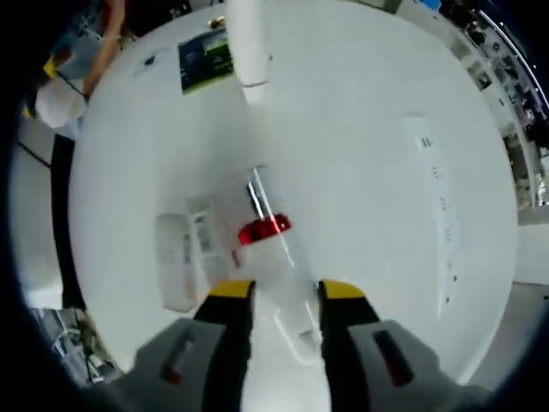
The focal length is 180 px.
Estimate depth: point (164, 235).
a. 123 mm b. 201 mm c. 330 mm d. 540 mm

a

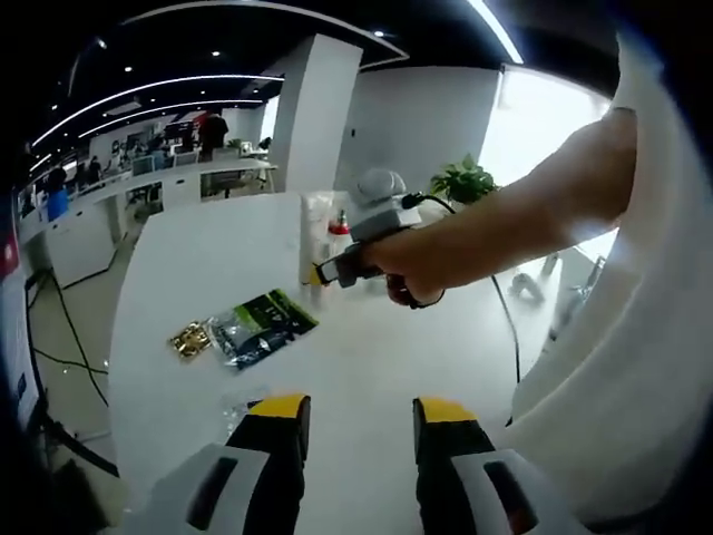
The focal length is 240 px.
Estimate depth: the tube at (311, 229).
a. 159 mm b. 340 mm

b

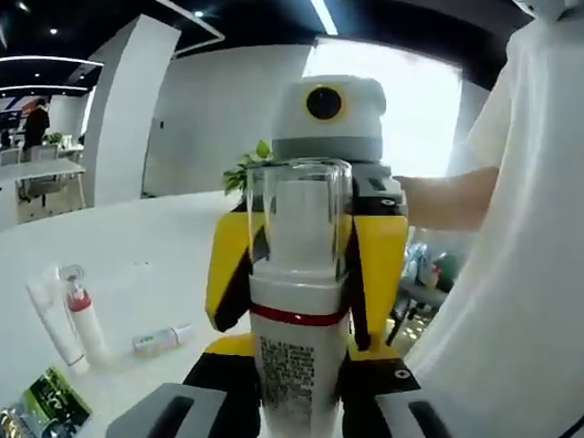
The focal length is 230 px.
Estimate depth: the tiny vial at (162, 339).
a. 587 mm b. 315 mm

b

